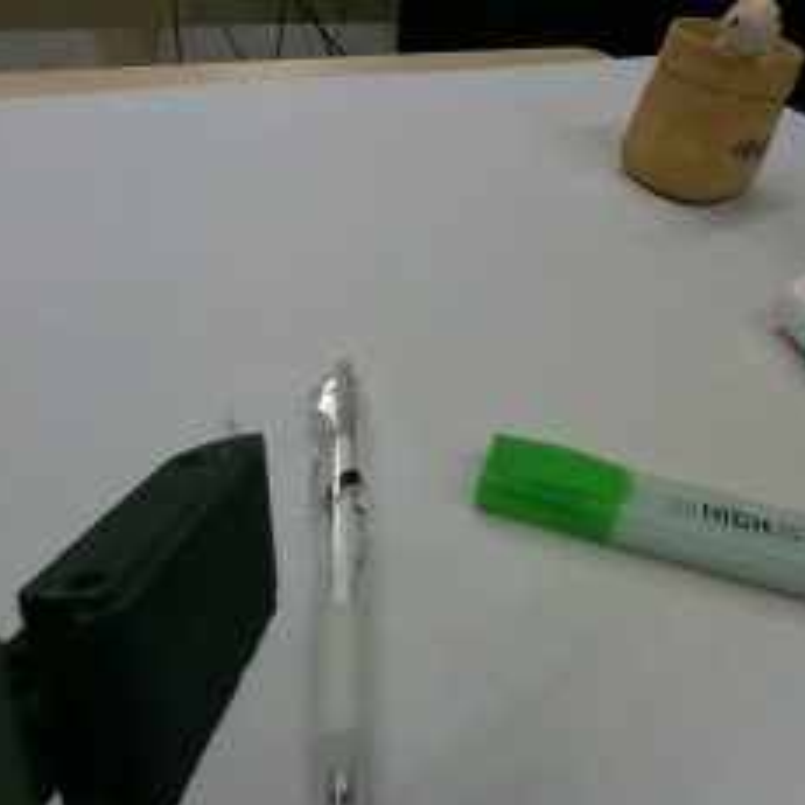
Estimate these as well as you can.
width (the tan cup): 7 cm
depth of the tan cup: 38 cm
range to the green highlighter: 21 cm
